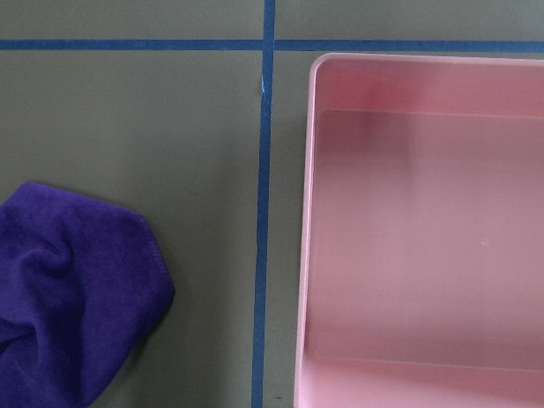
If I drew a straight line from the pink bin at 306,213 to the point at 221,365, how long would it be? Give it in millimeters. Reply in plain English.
Around 185 mm, point to point.
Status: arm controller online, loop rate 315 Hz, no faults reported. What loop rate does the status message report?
315 Hz
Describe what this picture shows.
A crumpled purple cloth and an empty pink bin lie on a grey surface marked with blue lines.
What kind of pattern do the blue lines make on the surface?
The blue lines cross each other at right angles, like part of a grid.
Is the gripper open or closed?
Can't tell; no gripper is visible.
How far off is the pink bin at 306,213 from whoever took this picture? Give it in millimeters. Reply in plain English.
Looks like 264 mm.
